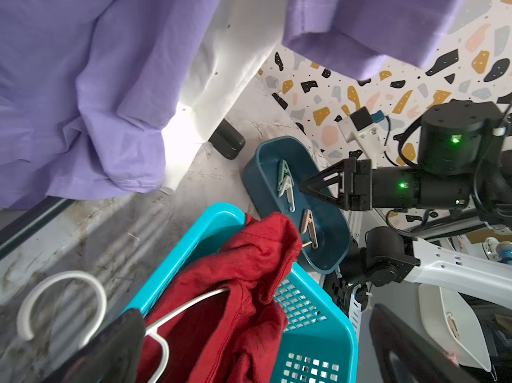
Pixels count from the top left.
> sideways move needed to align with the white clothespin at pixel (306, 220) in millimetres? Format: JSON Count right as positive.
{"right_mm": 105}
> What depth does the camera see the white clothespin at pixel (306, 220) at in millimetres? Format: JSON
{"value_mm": 476}
